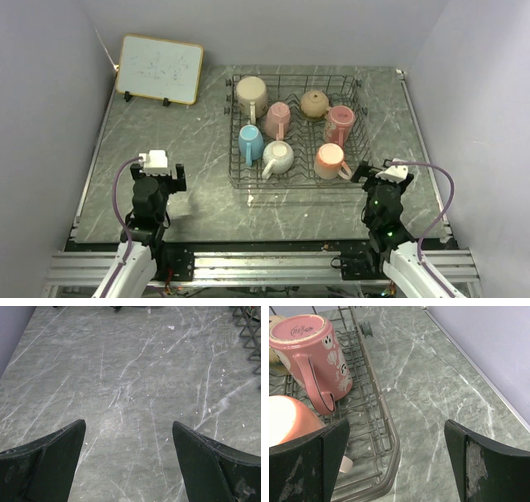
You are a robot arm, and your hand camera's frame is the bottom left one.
Question: Robot, how far forward along the approach axis is the rack located at column 249, row 331 from your fingertips? (Unit: centimetres) Leave out the unit.
Answer: 22.5

Question: Is the target, the rack located at column 249, row 331, left or right of where the fingers are?
Answer: right

